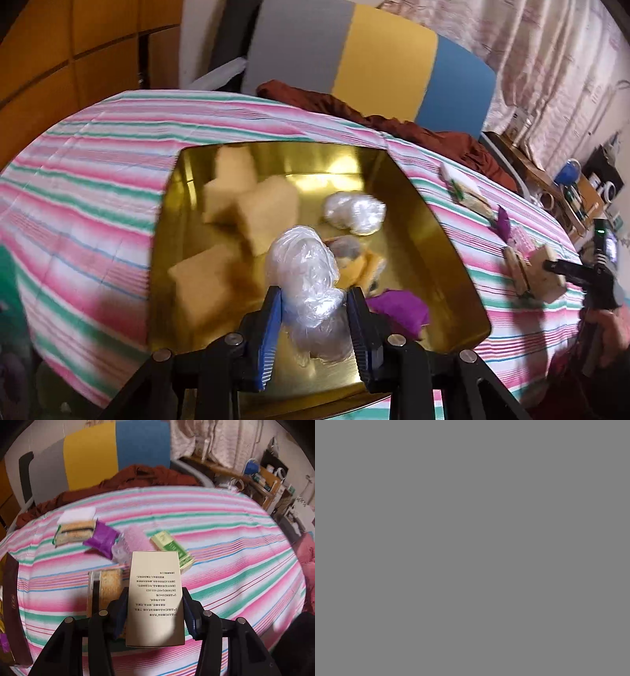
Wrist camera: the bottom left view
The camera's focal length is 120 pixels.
<question>How far does the camera sit from pixel (99,518), in centimeters? Digits only.</question>
<answer>25.5</answer>
<question>Compared with pixel (213,596), is pixel (143,521) farther from the camera?</question>
<answer>Yes</answer>
<question>Which one is deeper in the image, pixel (163,461) or pixel (112,653)?</question>
<answer>pixel (163,461)</answer>
<question>Which of these is closer to the viewer: pixel (134,619) or pixel (225,486)?</question>
<answer>pixel (134,619)</answer>
